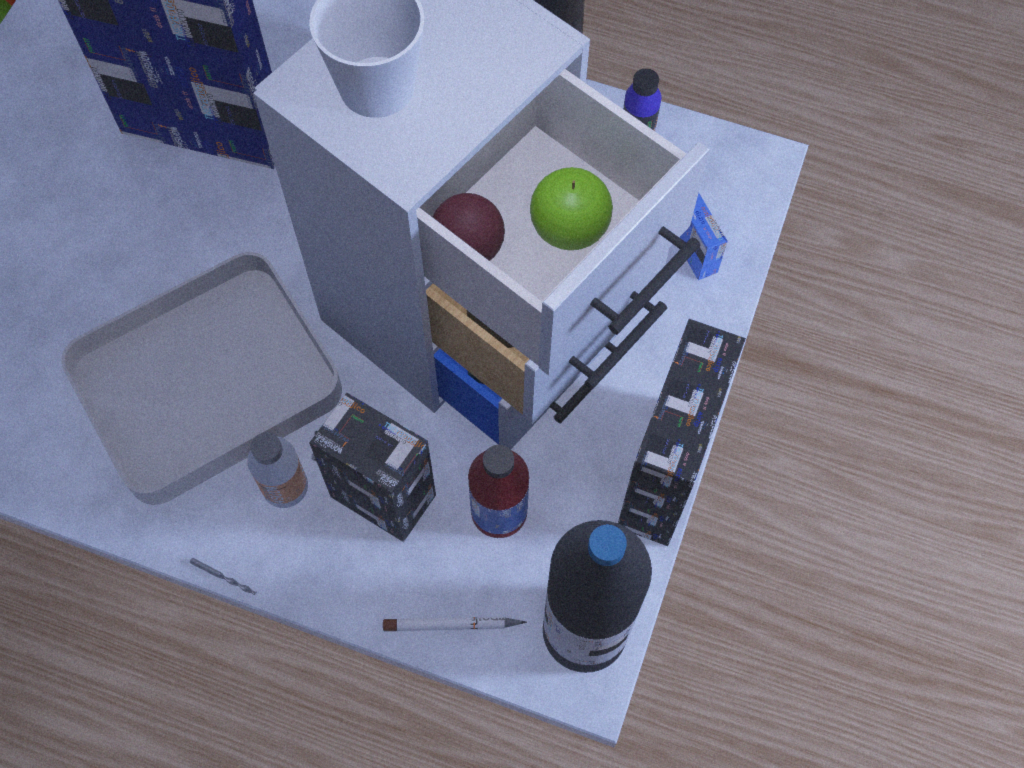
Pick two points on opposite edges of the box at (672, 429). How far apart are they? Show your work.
Actual size ~ 5.7 cm
Endpoints: (650, 421), (708, 443)
Size in pixels = sqrt((708 - 650)**2 + (443 - 421)**2) = 62 px
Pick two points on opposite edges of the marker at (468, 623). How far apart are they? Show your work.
Actual size ~ 14.6 cm
Endpoints: (383, 625), (526, 622)
Size in pixels = sqrt((526 - 383)**2 + (625 - 622)**2) = 143 px
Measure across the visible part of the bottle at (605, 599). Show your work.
Actual size ~ 8.1 cm
Endpoints: (547, 585), (640, 608)
Size in pixels = sqrt((640 - 547)**2 + (608 - 585)**2) = 96 px
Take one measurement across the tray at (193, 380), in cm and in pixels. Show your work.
Actual size ~ 26.1 cm
Endpoints: (96, 432), (306, 321)
Size in pixels = sqrt((306 - 96)**2 + (432 - 321)**2) = 238 px
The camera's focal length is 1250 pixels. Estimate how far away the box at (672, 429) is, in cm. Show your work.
Distance from the camera = focal length * actual size / size in pixels = 1250 * 5.7 / 62 = 114.9 cm
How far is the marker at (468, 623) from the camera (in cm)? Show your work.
Distance from the camera = focal length * actual size / size in pixels = 1250 * 14.6 / 143 = 127.6 cm
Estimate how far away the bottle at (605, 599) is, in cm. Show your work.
Distance from the camera = focal length * actual size / size in pixels = 1250 * 8.1 / 96 = 105.5 cm
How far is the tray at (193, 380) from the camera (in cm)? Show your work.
Distance from the camera = focal length * actual size / size in pixels = 1250 * 26.1 / 238 = 137.1 cm
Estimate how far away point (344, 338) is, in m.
1.416
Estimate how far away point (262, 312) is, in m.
1.429
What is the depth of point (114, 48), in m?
1.366
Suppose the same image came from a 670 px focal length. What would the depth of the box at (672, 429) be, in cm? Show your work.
Distance from the camera = focal length * actual size / size in pixels = 670 * 5.7 / 62 = 61.6 cm
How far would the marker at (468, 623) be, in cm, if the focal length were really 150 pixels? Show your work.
Distance from the camera = focal length * actual size / size in pixels = 150 * 14.6 / 143 = 15.3 cm
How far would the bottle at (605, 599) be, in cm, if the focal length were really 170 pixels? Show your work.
Distance from the camera = focal length * actual size / size in pixels = 170 * 8.1 / 96 = 14.3 cm
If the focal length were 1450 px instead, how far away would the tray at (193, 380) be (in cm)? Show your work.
Distance from the camera = focal length * actual size / size in pixels = 1450 * 26.1 / 238 = 159.0 cm
